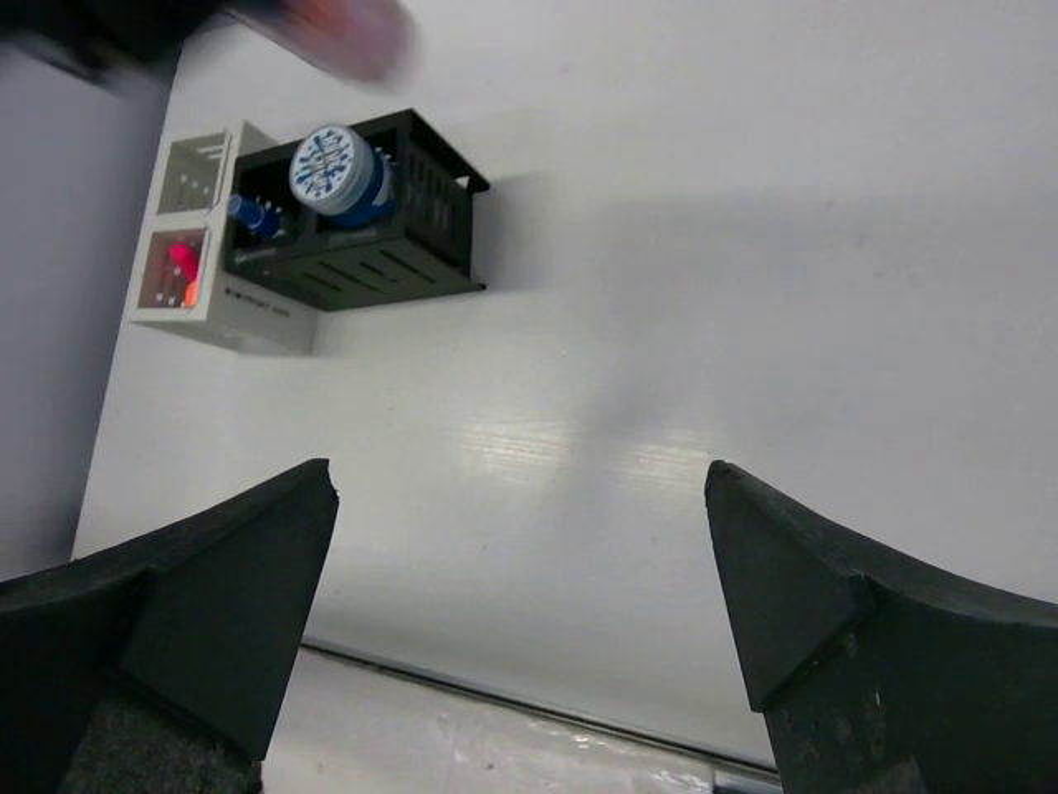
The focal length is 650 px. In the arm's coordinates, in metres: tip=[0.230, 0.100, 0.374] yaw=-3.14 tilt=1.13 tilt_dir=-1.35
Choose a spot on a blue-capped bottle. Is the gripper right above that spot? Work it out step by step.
Blue-capped bottle: pixel (339, 177)
Spot straight below the gripper: (744, 513)
Gap right in the image ≈ -0.242 m
Gap up in the image ≈ 0.231 m
Image right, in the arm's axes = (cos(yaw), sin(yaw)) = (cos(-3.14), sin(-3.14)) = (-1.000, -0.002)
Image up, in the arm's axes = (-sin(yaw), cos(yaw)) = (0.002, -1.000)
Move = gap right * image right + gap up * image up = -0.242 * (-1.000, -0.002) + 0.231 * (0.002, -1.000) = (0.242, -0.231) m
Target = tip + move = (0.230, 0.100) + (0.242, -0.231) = (0.472, -0.131) m
Distance to move = sqrt(0.242^2 + (-0.231)^2) = 0.335 m
Lined up (within 0.02 m)? 0.335 >= 0.02, so no
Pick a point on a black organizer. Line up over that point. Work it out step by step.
Black organizer: pixel (414, 255)
Spot straight below the gripper: (744, 513)
Gap right in the image ≈ -0.226 m
Gap up in the image ≈ 0.197 m
Image right, in the arm's axes = (cos(yaw), sin(yaw)) = (cos(-3.14), sin(-3.14)) = (-1.000, -0.002)
Image up, in the arm's axes = (-sin(yaw), cos(yaw)) = (0.002, -1.000)
Move = gap right * image right + gap up * image up = -0.226 * (-1.000, -0.002) + 0.197 * (0.002, -1.000) = (0.226, -0.197) m
Target = tip + move = (0.230, 0.100) + (0.226, -0.197) = (0.456, -0.097) m
Distance to move = sqrt(0.226^2 + (-0.197)^2) = 0.300 m
Lined up to begin with (within 0.02 m)? 0.300 >= 0.02, so no
